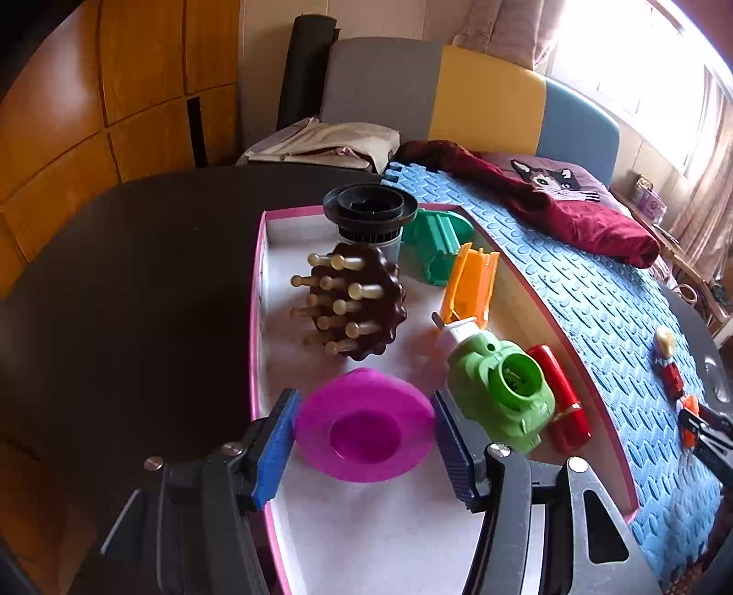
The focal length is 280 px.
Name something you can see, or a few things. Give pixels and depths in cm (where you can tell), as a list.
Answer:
- dark round table [115, 284]
- pink-rimmed tray [258, 293]: 16.0 cm

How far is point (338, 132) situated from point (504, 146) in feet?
1.837

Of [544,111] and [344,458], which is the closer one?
[344,458]

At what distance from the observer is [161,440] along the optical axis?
12.8 cm

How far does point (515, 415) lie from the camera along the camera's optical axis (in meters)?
0.110

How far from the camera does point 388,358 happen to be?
0.167m

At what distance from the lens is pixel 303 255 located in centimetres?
22.0

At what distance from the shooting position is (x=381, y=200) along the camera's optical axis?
0.165 m

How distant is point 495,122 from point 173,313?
0.993m

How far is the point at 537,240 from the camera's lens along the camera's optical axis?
0.970 ft

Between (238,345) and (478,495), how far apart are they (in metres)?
0.168

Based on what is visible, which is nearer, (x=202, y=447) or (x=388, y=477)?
(x=388, y=477)

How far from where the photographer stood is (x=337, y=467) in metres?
0.102

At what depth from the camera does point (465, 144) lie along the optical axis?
2.468ft

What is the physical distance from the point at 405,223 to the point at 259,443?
0.135 meters

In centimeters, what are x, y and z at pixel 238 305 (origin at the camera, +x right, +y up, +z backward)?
(-9.6, 1.0, -20.1)

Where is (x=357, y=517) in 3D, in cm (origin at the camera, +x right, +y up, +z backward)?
(-0.3, -9.3, -10.8)

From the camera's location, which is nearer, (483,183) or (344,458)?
(344,458)
